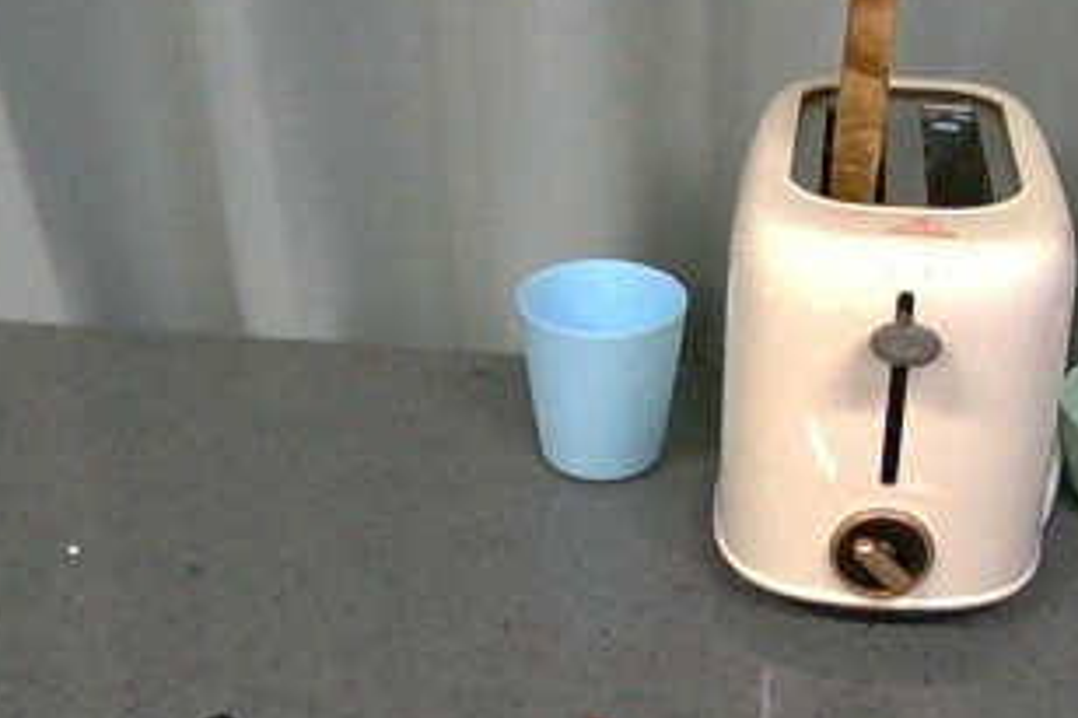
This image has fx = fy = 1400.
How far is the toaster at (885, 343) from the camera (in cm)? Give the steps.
Real size ≈ 12.8 cm
Opposite edges: (724, 332), (1067, 356)
Size in the image = √((1067 - 724)² + (356 - 332)²) = 344 px
Distance = focal length × real size / size in the image = 1400 × 12.8 / 344 = 52.1 cm
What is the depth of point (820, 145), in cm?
58.2
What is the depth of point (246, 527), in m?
0.625
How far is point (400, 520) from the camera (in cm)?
63.1
